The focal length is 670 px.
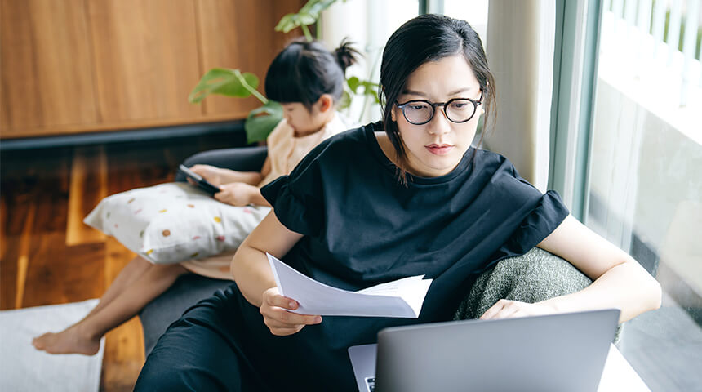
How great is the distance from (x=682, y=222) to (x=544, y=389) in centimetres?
50

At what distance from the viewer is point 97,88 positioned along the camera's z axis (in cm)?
374

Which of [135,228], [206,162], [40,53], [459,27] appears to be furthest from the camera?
[40,53]

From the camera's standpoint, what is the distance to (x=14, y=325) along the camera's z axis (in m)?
2.27

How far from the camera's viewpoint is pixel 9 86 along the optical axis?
362cm

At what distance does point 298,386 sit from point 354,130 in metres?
0.51

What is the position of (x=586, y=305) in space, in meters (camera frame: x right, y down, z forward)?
(0.38, 0.18, 1.08)

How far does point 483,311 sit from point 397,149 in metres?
0.33

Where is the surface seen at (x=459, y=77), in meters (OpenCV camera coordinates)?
(0.18, -0.20, 1.12)

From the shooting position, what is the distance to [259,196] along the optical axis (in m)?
1.98

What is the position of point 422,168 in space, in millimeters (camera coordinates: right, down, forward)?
(134, -51, 1251)

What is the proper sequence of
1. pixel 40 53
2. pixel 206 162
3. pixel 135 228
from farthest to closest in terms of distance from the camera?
1. pixel 40 53
2. pixel 206 162
3. pixel 135 228

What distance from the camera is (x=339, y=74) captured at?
2025 millimetres

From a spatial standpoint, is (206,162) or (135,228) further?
(206,162)

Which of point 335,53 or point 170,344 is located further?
point 335,53

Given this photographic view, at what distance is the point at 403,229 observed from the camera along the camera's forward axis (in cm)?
124

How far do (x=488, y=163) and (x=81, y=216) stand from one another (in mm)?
2396

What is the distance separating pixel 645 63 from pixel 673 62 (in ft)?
0.26

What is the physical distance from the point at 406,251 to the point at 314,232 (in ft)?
0.59

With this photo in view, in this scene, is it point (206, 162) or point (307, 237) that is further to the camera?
point (206, 162)

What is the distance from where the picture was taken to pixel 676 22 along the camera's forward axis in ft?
3.84

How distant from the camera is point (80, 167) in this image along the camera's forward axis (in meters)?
3.67

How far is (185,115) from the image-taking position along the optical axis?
3.92m
